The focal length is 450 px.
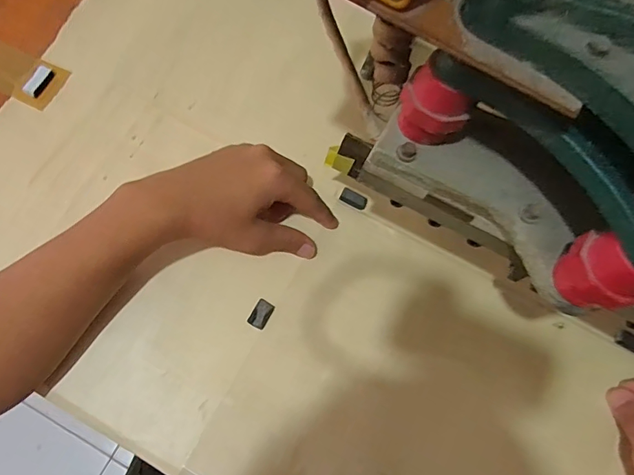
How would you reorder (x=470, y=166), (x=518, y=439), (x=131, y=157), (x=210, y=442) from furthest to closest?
(x=131, y=157) > (x=518, y=439) > (x=210, y=442) > (x=470, y=166)

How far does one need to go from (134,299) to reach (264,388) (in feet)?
0.42

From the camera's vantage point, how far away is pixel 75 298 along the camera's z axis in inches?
11.25

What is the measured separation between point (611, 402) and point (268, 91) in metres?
0.40

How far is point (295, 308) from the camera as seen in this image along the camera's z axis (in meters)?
0.37

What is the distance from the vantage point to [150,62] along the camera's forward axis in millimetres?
435

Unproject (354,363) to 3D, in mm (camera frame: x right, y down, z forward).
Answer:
(28, 101, 353)

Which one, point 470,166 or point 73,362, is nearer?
point 470,166

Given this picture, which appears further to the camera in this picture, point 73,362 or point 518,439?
point 518,439

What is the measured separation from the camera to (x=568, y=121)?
228 mm

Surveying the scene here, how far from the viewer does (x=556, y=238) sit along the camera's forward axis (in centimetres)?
27.3

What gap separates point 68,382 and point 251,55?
0.35m

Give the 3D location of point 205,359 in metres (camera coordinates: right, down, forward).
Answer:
(-0.089, 0.098, 0.341)

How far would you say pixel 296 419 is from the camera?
0.34 metres

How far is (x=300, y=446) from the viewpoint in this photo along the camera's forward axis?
1.089 ft

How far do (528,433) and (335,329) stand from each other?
0.17 meters

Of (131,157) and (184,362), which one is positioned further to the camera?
(131,157)

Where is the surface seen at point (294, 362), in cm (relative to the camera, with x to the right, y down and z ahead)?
(-1.9, 10.1, 35.0)

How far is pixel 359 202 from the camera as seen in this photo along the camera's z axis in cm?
41.3

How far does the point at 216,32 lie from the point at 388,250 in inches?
10.98

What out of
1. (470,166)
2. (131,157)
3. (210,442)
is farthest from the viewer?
(131,157)

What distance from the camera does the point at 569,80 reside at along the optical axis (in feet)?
0.68

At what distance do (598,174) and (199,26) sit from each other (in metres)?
0.39
